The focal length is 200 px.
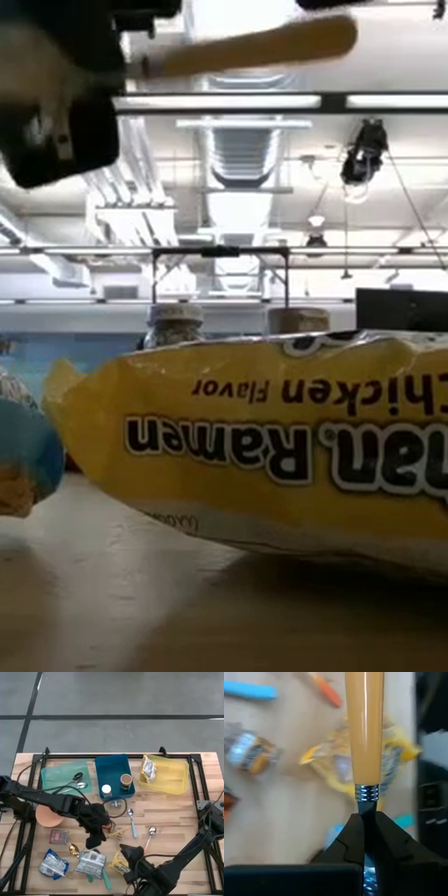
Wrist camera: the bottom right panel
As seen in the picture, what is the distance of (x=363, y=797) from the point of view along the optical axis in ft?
0.319

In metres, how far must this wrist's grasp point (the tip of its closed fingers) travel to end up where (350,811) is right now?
0.171

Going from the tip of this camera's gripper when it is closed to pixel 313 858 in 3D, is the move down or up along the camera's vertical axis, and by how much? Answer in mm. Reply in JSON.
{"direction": "down", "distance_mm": 67}

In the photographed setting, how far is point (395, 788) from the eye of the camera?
0.325 meters

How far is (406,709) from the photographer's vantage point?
36.9cm

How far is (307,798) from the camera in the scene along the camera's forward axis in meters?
0.252

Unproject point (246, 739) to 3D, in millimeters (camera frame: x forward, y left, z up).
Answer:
(191, 83, 41)

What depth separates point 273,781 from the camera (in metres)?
0.236

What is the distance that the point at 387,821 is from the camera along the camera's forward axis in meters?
0.091

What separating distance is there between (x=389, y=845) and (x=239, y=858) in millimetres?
191

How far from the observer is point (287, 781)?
0.800ft

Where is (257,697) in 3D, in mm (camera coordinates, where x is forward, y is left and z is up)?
(235, 90, 99)

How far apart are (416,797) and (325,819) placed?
17.5cm

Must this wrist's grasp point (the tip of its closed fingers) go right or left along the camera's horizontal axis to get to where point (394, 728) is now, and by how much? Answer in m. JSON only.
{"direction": "right", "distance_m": 0.067}

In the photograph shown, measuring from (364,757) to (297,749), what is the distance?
0.589 feet

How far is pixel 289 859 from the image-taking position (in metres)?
0.231

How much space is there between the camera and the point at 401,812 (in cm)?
32.0

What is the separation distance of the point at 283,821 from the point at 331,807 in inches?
2.49

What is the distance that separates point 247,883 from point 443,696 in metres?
0.172

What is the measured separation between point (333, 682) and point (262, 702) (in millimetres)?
112

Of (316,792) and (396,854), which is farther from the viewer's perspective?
(316,792)

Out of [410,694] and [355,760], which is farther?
[410,694]

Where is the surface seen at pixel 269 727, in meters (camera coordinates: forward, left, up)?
(0.244, 0.079, 0.067)

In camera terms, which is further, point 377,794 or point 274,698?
point 274,698

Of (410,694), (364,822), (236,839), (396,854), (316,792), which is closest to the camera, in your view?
(396,854)

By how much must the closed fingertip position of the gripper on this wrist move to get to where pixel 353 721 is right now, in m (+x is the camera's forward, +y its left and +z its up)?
(-0.023, 0.009, 0.047)

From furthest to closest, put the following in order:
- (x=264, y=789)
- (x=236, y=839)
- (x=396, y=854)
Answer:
(x=264, y=789)
(x=236, y=839)
(x=396, y=854)
